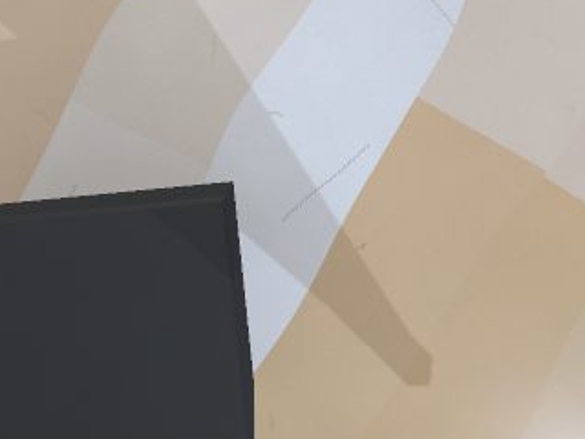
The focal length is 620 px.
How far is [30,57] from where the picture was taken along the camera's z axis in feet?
0.412

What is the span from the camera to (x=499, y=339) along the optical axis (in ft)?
0.458

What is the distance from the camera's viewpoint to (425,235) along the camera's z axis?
13.5cm

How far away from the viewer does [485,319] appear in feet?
0.455

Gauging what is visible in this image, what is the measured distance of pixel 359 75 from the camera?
130mm

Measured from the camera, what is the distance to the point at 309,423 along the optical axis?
0.457 ft

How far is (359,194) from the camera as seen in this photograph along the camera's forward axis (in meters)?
0.133
